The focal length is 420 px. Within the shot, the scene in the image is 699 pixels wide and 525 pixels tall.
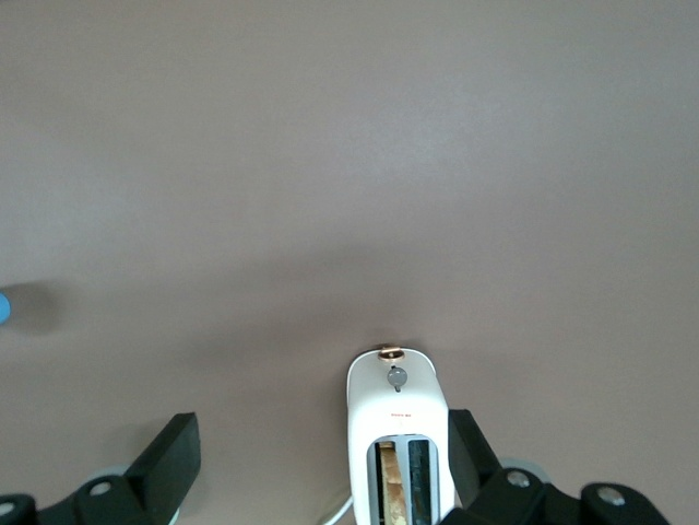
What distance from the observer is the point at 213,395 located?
684 millimetres

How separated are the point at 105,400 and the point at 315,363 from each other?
0.358 m

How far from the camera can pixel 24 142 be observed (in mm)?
620

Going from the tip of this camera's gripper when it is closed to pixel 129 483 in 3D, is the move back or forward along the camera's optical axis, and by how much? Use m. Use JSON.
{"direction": "back", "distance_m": 0.048}

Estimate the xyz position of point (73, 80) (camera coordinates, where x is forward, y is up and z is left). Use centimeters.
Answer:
(60.2, 26.4, 40.1)

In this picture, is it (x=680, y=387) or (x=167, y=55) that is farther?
(x=680, y=387)

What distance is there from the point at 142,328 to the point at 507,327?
572mm

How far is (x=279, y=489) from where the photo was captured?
2.337ft

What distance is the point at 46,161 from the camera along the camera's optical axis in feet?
2.048

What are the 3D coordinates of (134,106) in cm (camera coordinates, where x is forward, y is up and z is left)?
(60.6, 22.8, 31.4)

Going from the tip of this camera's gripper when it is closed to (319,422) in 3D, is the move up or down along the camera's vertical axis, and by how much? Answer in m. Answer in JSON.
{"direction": "down", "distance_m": 0.198}

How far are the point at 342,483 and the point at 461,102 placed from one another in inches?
24.81

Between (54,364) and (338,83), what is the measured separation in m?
0.634

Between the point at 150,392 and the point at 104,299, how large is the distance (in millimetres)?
168

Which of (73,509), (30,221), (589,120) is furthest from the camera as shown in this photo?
(30,221)

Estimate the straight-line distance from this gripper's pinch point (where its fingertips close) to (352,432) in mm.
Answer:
403

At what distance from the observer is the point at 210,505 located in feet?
2.373

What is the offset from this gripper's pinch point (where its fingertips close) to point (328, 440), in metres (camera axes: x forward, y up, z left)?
(0.528, -0.229, 0.029)

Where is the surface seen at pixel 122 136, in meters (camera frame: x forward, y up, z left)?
(0.615, 0.188, 0.336)

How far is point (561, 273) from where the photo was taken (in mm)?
629

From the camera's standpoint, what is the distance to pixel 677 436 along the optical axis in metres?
0.669

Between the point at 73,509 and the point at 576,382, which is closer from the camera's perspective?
the point at 73,509

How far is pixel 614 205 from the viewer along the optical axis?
60.8 cm

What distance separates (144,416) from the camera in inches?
27.40

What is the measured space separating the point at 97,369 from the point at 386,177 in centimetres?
55.5

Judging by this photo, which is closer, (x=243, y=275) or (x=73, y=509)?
(x=73, y=509)

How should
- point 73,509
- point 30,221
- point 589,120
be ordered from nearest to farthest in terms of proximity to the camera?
point 73,509, point 589,120, point 30,221
